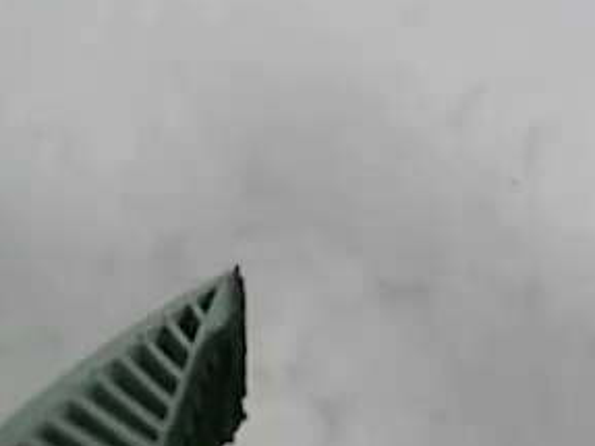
How far is point (322, 104) from me, looking through this camera? Give it in mm. Number only.
248
What is the depth value of point (442, 77)? Give it in mm. Number only.
252
For this image, is the camera closer to point (92, 382) or not, when compared with point (251, 92)? True or false?
True
Say the depth of point (272, 337). Give it in mm. Number only.
223
How distant is point (272, 337) from point (322, 104)? Give it in mm. Number only.
65
Tell me the distance from the camera to point (405, 198). Give it in mm. Number only.
238
Please report the distance between the lens and point (127, 223). Give it in mm. Number only.
234
Any idea how far point (405, 198) is from point (127, 223)? Give it in mm. Number only.
70
